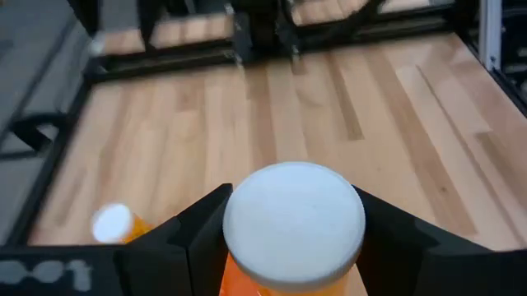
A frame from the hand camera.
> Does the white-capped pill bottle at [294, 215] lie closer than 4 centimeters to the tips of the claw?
Yes
